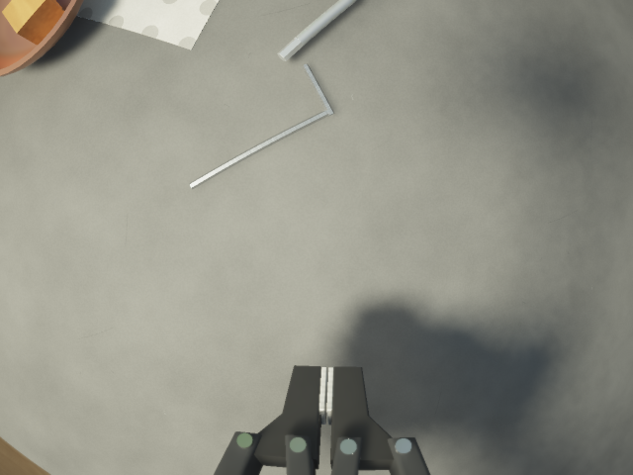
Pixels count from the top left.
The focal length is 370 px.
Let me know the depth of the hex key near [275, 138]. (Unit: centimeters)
15
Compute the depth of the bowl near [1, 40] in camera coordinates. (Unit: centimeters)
12
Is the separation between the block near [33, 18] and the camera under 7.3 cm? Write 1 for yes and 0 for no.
0
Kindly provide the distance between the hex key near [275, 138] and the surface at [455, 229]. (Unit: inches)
3
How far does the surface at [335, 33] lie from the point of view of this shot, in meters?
0.14
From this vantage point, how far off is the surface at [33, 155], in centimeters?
14
